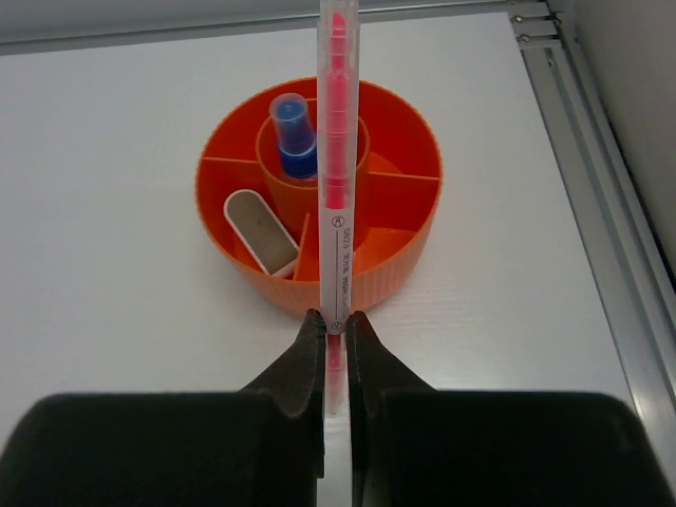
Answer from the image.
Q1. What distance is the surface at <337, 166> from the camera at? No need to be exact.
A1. approximately 11 cm

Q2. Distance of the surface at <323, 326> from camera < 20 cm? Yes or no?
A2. yes

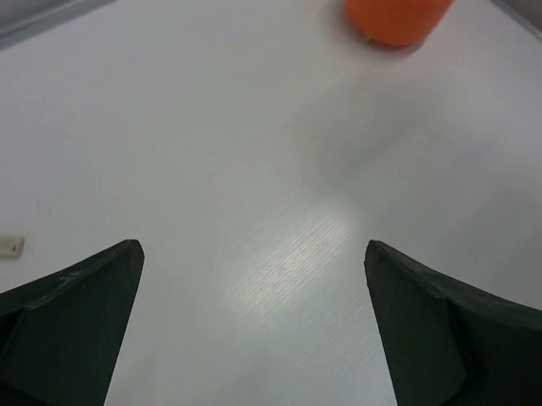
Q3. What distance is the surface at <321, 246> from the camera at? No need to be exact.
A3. approximately 42 cm

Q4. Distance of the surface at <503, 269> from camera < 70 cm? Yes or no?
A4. yes

